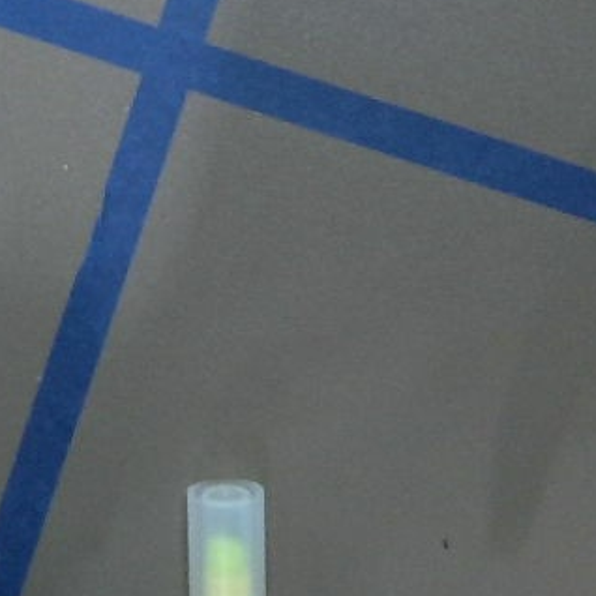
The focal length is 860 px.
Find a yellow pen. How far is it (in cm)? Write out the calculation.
Pixel: (227, 565)
Opposite edges: (191, 594), (266, 592)
Apparent size = sqrt((266 - 191)^2 + (594 - 592)^2) = 75 px
Physical size ≈ 1.5 cm
Distance from the camera = focal length * physical size / apparent size = 860 * 1.5 / 75 = 17.2 cm
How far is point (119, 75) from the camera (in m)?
0.177
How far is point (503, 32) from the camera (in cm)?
17.7
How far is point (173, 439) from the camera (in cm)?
18.2
